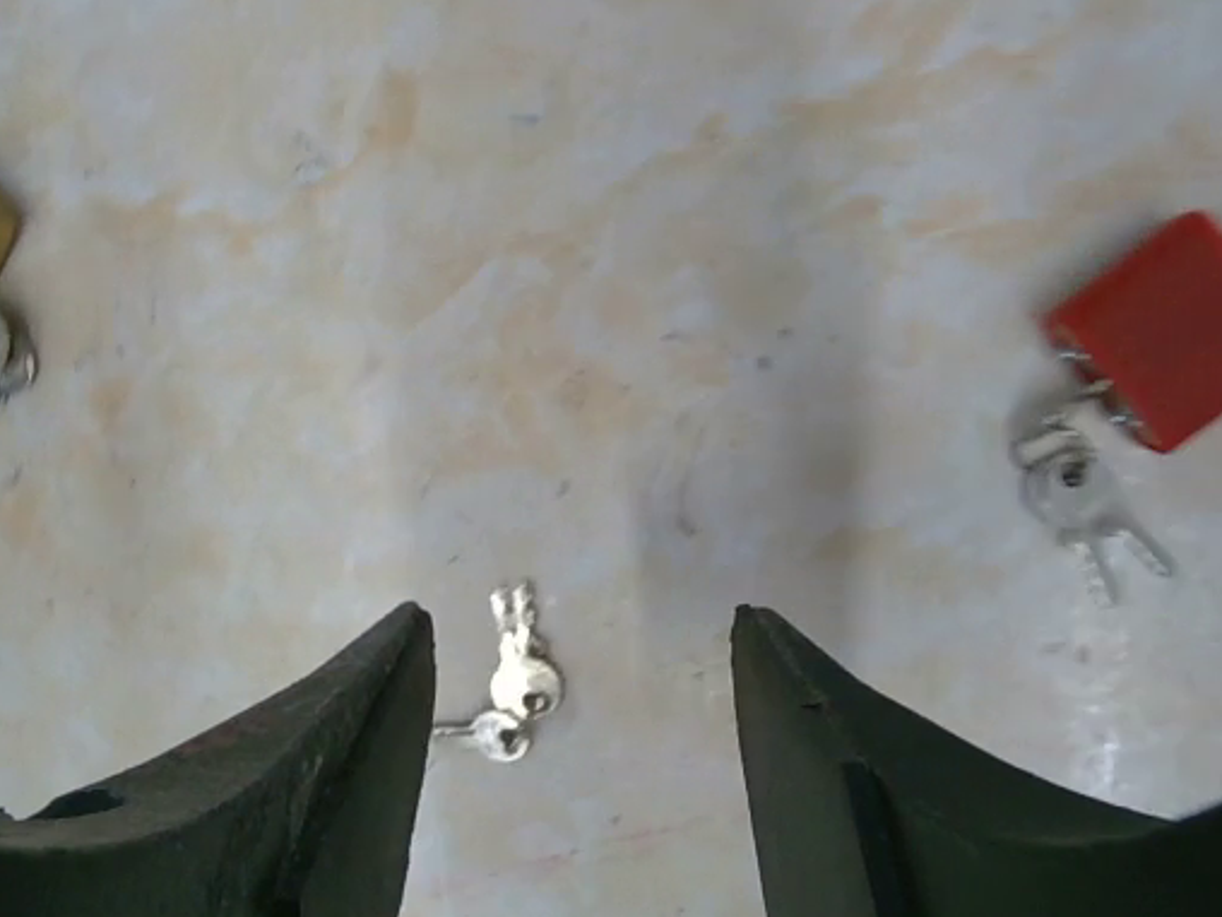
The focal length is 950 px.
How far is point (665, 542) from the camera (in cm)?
21.7
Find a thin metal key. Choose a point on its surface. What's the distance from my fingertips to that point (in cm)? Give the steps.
Where the fingertips would meet: at (589, 624), depth ≈ 14.9 cm
Thin metal key: at (1071, 489), depth ≈ 19.1 cm
Ahead = object depth - fingertip depth = 19.1 - 14.9 = 4.2 cm
Right of the fingertips ≈ 9.7 cm
Down from the fingertips ≈ -2.1 cm
Straight-line distance = √(ahead² + right² + down²) = √(4.2² + 9.7² + (-2.1)²) = 10.8 cm
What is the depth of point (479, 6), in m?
0.214
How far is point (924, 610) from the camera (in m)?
0.202
